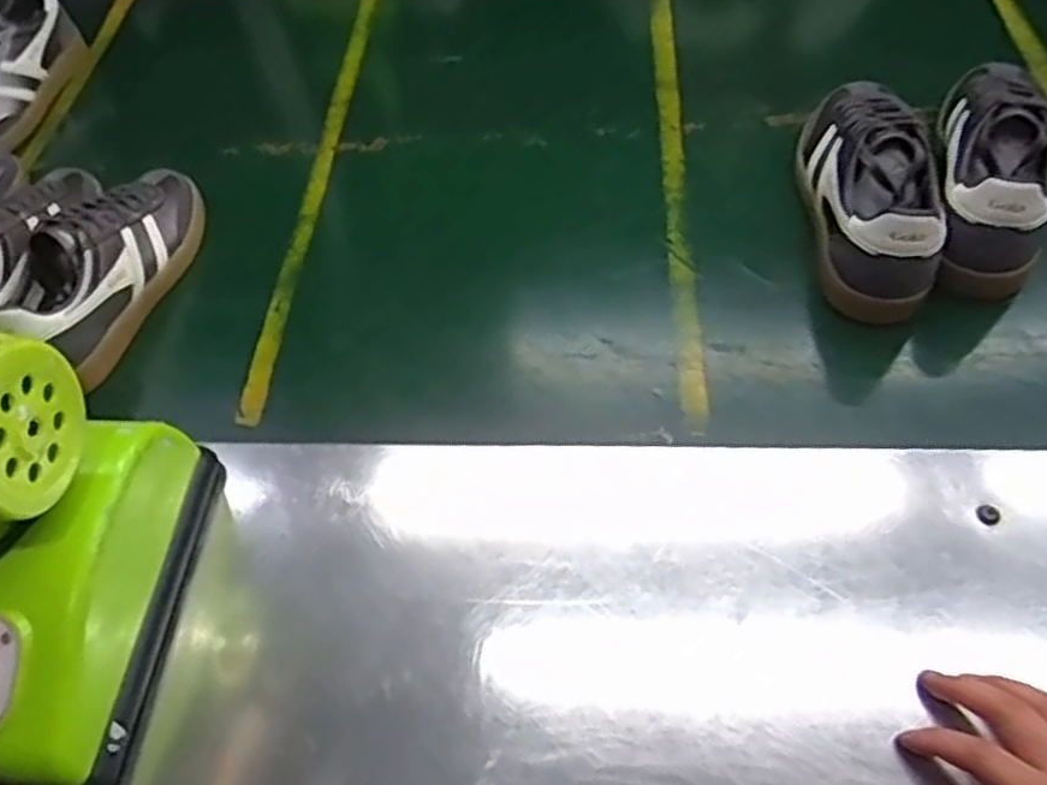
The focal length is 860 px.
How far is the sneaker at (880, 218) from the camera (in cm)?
69.9
